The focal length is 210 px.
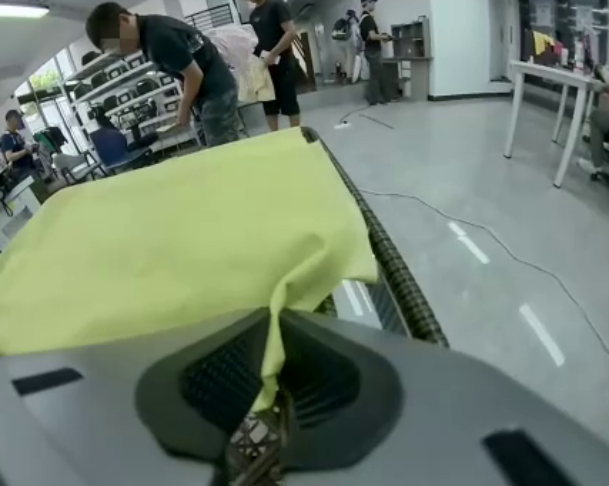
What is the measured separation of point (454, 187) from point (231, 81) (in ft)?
4.78

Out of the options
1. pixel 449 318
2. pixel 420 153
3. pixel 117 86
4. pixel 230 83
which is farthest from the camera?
pixel 117 86

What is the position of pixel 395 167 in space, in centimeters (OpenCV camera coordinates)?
(67.7, -53.1, 146.1)

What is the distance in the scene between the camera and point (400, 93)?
3.08 metres

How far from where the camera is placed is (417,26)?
2.09 m

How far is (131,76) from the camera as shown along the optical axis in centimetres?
194.9

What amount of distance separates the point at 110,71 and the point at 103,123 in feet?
3.56

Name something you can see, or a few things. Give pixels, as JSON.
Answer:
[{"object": "cloth", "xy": [177, 237]}]

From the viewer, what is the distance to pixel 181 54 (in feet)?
2.07

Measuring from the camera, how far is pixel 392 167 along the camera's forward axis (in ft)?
4.82

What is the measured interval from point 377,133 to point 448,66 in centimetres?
218.7

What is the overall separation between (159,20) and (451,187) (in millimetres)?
1827

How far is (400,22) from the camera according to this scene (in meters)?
2.32

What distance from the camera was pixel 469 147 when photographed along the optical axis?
5.045 feet

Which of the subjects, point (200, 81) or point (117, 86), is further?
point (117, 86)

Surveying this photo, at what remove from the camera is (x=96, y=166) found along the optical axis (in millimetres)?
1804

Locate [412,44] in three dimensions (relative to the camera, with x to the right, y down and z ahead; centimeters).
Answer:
(184.5, -302.4, 239.8)
